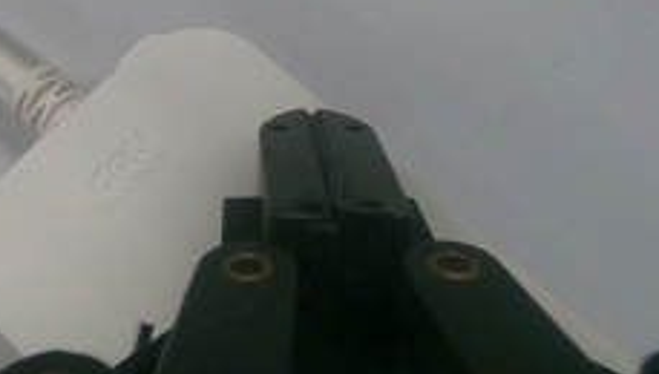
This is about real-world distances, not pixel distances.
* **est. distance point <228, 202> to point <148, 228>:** 1.5 centimeters
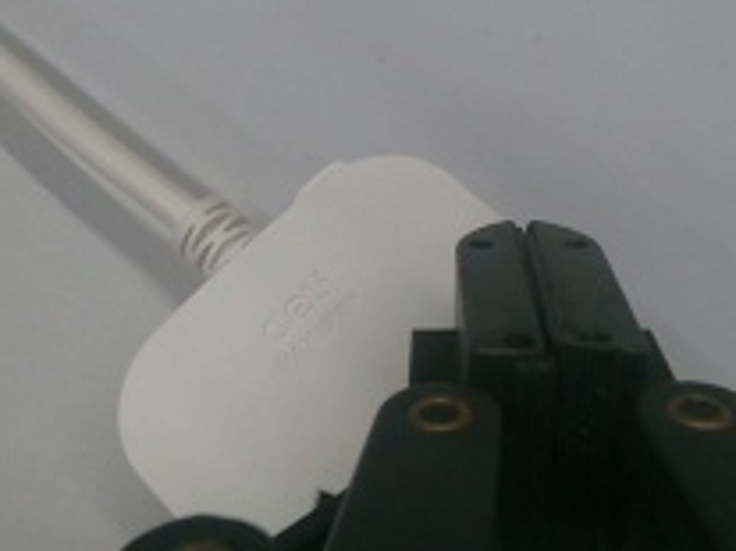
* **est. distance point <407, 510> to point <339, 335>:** 6.0 centimeters
